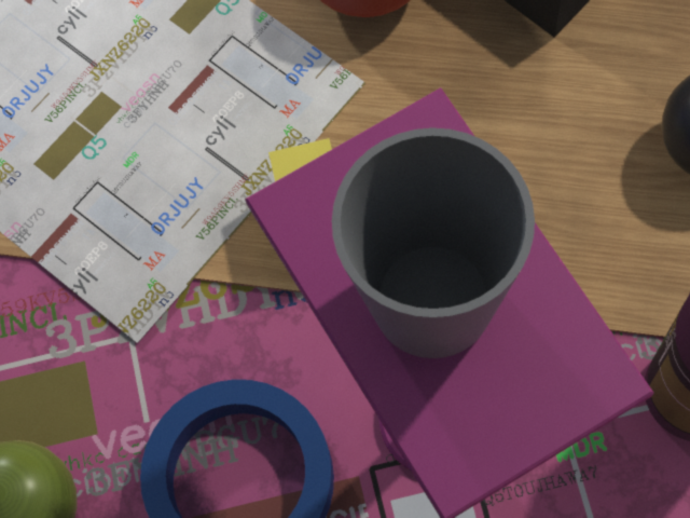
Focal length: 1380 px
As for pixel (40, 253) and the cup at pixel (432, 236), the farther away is pixel (40, 253).
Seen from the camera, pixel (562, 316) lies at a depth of 554 mm.
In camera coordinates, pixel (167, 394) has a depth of 789 mm.
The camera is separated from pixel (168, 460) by 754 mm.
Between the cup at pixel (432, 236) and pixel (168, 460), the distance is 266 mm.
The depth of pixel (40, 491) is 717 mm.
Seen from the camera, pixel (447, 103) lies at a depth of 589 mm.
